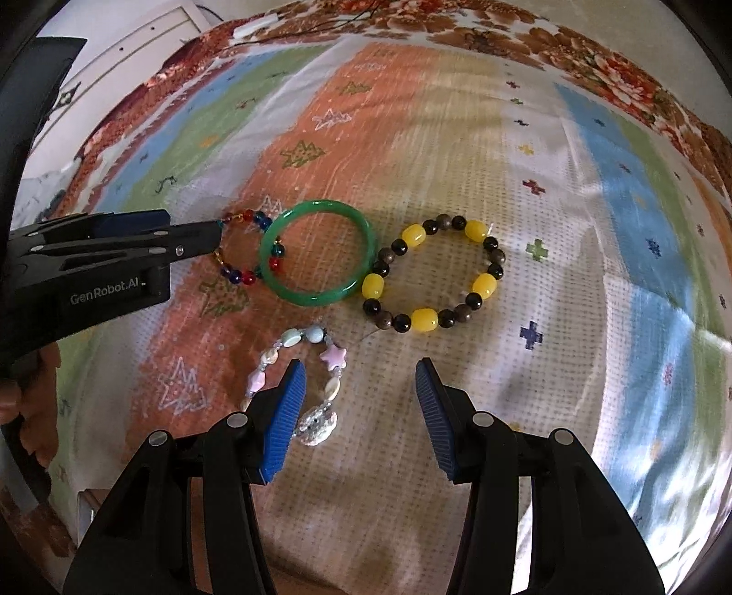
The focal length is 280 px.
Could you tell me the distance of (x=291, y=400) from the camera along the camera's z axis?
0.095 meters

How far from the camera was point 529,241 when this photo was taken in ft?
0.518

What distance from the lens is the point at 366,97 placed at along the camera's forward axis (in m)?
0.248

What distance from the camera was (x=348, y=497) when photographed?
4.52 inches

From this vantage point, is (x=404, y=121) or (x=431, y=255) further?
(x=404, y=121)

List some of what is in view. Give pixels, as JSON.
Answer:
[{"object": "pastel charm bracelet", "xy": [333, 357]}]

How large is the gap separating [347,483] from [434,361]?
77 mm

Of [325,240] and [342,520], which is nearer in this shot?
[342,520]

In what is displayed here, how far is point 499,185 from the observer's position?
0.587 ft

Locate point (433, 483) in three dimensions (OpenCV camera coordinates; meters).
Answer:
(0.034, 0.090, 0.114)

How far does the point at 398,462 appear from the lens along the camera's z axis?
121 millimetres

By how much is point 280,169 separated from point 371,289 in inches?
5.55

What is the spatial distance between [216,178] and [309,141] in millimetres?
93

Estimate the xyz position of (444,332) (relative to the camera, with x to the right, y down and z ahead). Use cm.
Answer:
(4.2, 1.7, 14.4)

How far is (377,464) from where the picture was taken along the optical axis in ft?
0.398

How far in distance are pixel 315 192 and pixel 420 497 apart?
0.675 ft

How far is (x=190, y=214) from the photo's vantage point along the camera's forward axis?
20.0cm

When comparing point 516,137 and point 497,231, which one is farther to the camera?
point 516,137
